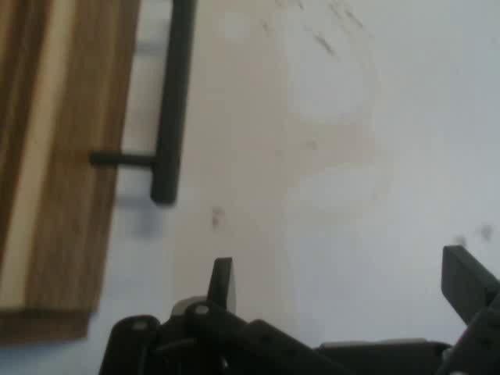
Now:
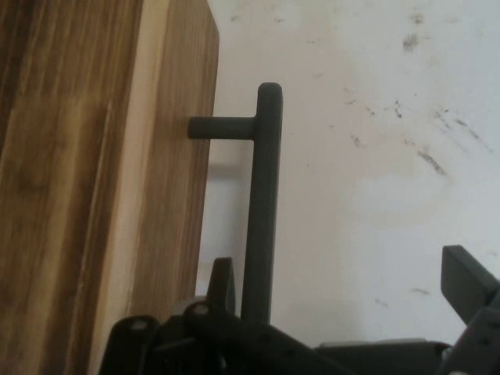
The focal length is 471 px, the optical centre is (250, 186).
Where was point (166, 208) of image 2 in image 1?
[98, 41]
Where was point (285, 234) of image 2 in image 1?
[205, 102]
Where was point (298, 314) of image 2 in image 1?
[212, 163]
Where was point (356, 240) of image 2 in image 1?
[263, 107]
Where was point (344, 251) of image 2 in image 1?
[253, 116]
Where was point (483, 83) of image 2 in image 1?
out of view
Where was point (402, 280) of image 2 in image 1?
[298, 138]
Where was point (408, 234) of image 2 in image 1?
[304, 103]
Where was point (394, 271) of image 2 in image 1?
[291, 131]
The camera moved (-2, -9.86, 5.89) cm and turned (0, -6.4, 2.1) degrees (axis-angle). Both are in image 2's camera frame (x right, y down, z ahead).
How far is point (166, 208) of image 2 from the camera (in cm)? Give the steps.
Same point in image 1: (98, 41)
Lens distortion: small
Without the rotation = (98, 41) rotated by (0, 6.4, -2.1) degrees = (149, 50)
Parallax in y = 50 - 208 = -158 px
Pixels from centre = 50 - 186 = -136 px
Depth = (focal length * move down - pixels from centre * move ahead) / parallax = (471 * (-9.86) - (-136) * 5.89) / (-158) = (-4644.06 - (-801.04)) / (-158) = -3843.02 / (-158) = 24.3 cm
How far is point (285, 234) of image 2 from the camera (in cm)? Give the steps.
Same point in image 1: (205, 102)
Lens distortion: small
Without the rotation = (205, 102) rotated by (0, 6.4, -2.1) degrees = (255, 103)
Parallax in y = 103 - 234 = -131 px
Pixels from centre = 103 - 186 = -83 px
Depth = (focal length * move down - pixels from centre * move ahead) / parallax = (471 * (-9.86) - (-83) * 5.89) / (-131) = (-4644.06 - (-488.87)) / (-131) = -4155.19 / (-131) = 31.7 cm
